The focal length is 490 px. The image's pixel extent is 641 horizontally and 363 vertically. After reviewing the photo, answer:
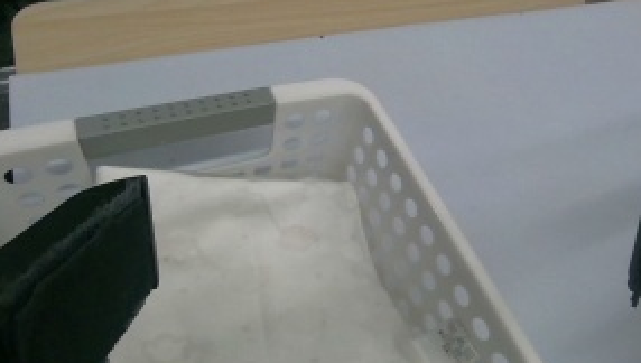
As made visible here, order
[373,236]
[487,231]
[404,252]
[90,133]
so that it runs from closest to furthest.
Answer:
[90,133]
[404,252]
[373,236]
[487,231]

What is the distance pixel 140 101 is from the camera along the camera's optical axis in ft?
0.996

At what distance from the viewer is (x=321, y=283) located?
0.768ft

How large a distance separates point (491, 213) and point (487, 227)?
0.011m

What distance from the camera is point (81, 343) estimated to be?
6.8cm

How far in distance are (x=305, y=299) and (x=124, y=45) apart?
242 millimetres

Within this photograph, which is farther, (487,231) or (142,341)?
(487,231)

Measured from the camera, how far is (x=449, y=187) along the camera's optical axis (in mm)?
304

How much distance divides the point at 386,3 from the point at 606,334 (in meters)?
0.323

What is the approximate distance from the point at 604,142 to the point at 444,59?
0.135 metres

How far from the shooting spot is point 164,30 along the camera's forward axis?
374 mm

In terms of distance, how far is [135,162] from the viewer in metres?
0.214

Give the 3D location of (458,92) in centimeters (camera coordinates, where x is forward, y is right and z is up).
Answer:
(35.5, 10.3, 6.6)

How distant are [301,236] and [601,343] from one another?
17.4 centimetres

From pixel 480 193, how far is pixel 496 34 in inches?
6.86

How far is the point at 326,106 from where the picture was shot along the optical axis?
0.231 meters

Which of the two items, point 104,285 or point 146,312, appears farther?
point 146,312

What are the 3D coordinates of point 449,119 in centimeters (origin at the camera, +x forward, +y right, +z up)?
(33.7, 9.1, 4.4)

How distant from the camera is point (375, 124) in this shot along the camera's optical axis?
0.742 ft

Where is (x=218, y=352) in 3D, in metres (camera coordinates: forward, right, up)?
(0.207, -0.042, -0.071)

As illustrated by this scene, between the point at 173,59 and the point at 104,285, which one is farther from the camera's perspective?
the point at 173,59

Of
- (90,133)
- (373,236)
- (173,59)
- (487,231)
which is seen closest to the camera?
(90,133)

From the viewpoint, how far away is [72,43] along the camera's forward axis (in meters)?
0.351
